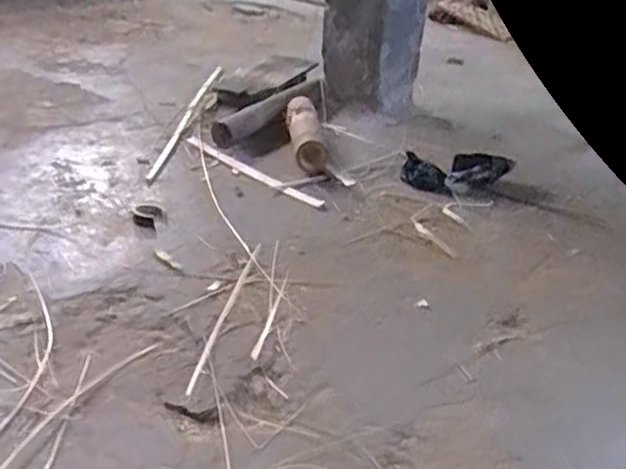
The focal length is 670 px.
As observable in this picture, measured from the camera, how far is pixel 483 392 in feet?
3.011

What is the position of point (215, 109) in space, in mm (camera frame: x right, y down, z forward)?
(-249, -319, 1701)

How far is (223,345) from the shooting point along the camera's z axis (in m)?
0.960

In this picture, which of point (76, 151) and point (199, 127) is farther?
point (199, 127)

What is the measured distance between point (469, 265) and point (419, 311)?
194 millimetres

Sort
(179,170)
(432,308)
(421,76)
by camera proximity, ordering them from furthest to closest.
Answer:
(421,76) → (179,170) → (432,308)

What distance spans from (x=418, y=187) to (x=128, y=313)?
0.695 meters

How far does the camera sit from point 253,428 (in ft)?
2.765

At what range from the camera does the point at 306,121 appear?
5.072 feet

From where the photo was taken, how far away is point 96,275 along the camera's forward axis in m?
1.101

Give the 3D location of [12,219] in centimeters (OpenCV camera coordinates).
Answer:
(-55.6, -2.9, 122.9)

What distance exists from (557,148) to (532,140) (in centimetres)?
7.3

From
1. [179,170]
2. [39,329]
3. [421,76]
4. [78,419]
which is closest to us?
[78,419]

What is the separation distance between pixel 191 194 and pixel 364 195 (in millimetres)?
359

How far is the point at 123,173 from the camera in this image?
56.89 inches

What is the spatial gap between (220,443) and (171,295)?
0.327 m

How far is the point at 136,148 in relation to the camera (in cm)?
154.4

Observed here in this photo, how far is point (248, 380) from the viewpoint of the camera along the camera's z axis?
91.2 centimetres

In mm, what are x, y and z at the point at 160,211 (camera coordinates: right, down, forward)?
(-296, -45, 1293)

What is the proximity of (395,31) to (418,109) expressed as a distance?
0.218 metres

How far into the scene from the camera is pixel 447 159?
1.600 m

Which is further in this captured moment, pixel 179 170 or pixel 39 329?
pixel 179 170

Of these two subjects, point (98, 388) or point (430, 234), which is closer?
point (98, 388)
